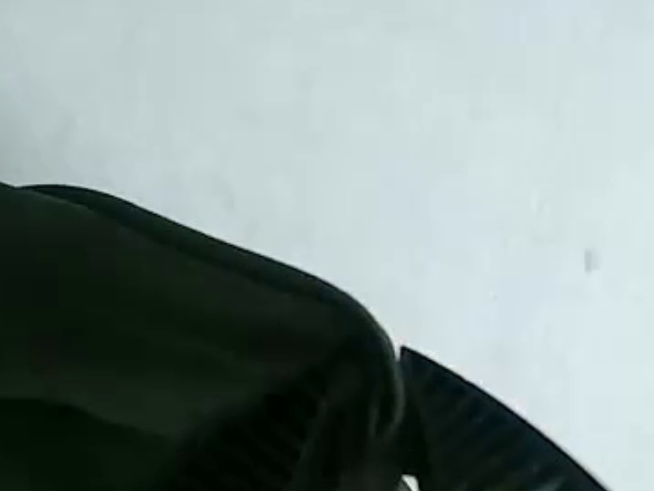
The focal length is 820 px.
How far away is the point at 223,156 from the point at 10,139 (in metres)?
0.073

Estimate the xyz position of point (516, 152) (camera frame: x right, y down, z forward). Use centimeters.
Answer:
(8.5, -4.2, 36.3)

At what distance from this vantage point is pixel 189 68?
33.1 centimetres

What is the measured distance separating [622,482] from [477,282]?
100 mm

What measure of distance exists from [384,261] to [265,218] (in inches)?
1.95

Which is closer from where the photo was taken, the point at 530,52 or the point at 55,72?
the point at 55,72

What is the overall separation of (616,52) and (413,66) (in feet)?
0.378

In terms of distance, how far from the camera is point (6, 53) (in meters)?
0.313

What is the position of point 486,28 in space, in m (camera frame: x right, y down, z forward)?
(0.075, -0.102, 0.382)

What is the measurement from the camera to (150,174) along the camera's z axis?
0.312 m

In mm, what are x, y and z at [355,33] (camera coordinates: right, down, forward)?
(12, -92, 359)

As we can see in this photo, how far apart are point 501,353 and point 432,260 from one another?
0.155 feet

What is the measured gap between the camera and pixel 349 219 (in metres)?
0.328

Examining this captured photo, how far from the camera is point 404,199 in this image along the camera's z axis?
33.8 centimetres

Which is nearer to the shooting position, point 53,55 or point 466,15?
point 53,55

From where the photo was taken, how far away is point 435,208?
0.341 m

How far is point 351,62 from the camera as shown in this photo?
354mm

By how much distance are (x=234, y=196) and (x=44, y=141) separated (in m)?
0.067

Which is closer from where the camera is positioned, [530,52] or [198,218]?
[198,218]

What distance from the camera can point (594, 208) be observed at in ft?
1.197

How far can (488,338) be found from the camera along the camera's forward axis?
0.328 meters
